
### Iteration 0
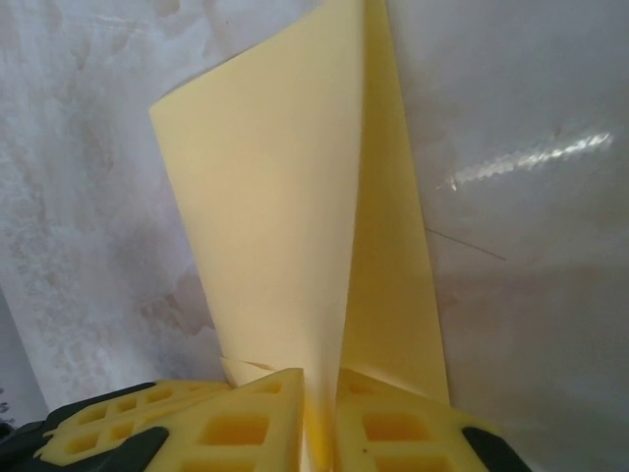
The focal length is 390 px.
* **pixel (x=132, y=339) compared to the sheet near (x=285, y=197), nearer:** The sheet near (x=285, y=197)
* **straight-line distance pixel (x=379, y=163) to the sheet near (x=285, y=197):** 0.031 m
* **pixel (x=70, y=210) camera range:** 0.231 m

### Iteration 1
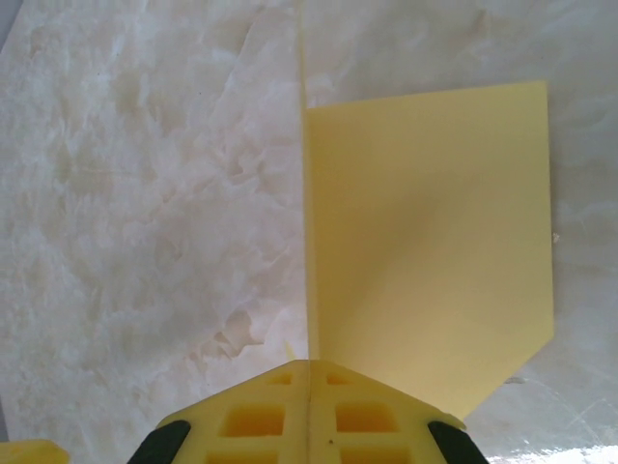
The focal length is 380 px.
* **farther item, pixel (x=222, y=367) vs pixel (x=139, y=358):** Pixel (x=139, y=358)
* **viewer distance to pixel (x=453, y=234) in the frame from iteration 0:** 0.080 m
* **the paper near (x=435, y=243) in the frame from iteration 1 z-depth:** 0.173 m
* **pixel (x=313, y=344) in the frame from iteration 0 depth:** 0.115 m
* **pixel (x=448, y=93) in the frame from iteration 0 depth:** 0.073 m
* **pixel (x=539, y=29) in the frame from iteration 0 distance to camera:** 0.062 m
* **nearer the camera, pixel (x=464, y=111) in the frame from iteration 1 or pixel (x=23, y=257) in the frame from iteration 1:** Pixel (x=464, y=111) in the frame from iteration 1
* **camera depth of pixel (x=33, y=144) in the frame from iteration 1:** 0.419 m
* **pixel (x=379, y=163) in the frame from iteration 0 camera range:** 0.085 m
